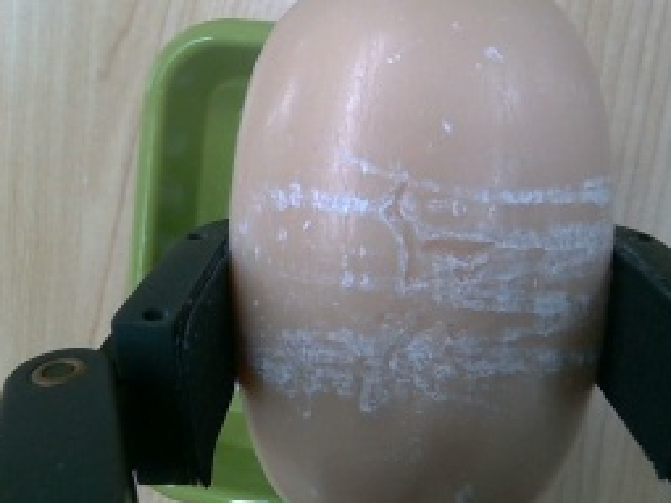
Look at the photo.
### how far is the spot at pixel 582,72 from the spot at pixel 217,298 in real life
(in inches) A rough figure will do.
2

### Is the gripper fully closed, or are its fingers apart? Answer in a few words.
Open, with fingers apart

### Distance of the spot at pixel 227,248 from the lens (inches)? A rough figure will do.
3

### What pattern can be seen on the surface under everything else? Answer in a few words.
Light wood grain

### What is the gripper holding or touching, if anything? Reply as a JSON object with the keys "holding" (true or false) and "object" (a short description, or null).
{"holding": true, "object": "smooth, light brown egg-shaped object"}

